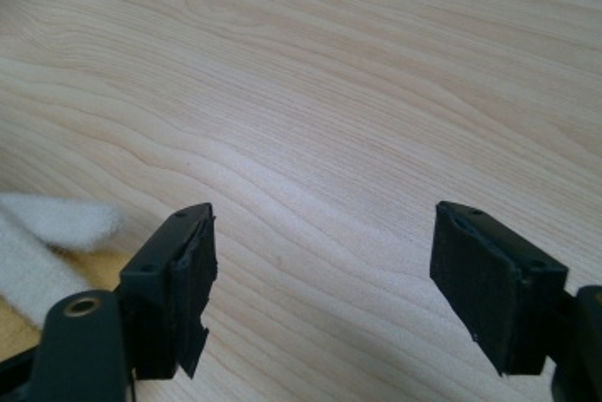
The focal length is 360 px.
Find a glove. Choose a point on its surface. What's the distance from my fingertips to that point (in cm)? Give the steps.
Where the fingertips would meet: pixel (322, 222), depth ≈ 11.2 cm
Glove: pixel (0, 226), depth ≈ 16.2 cm
Ahead = object depth - fingertip depth = 16.2 - 11.2 = 5.0 cm
Right of the fingertips ≈ -14.1 cm
Down from the fingertips ≈ 0.5 cm
Distance = sqrt(ahead^2 + right^2 + down^2) = sqrt(5.0^2 + (-14.1)^2 + 0.5^2) = 15.0 cm
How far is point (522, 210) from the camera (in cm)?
16.4
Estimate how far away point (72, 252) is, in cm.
17.6
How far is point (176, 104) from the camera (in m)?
0.221
